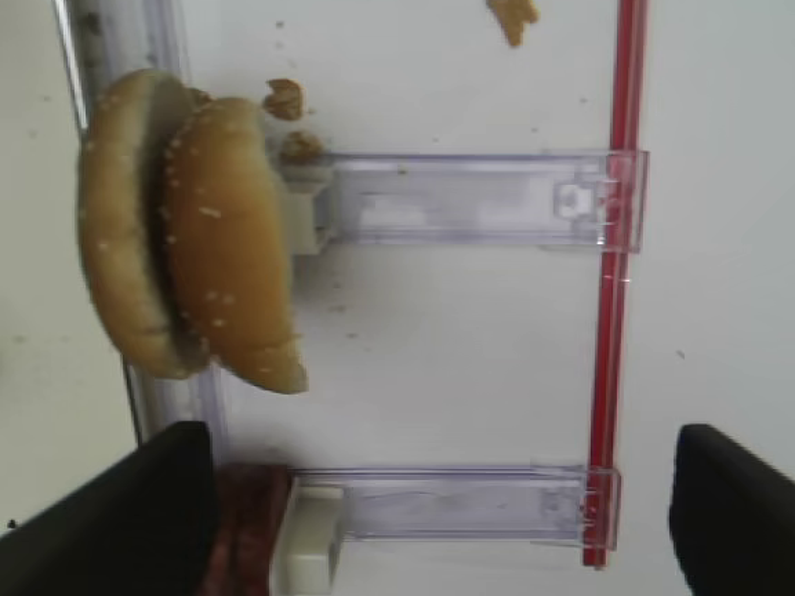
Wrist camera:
Prompt: For a person standing where the camera is and facing the same way, which hand, left or right, is nearer to the domed sesame bun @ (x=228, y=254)?
Response: Left

Prompt: Would a robot be mistaken if it reported that the crumb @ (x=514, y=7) appears right of the domed sesame bun in the camera image?
Response: No

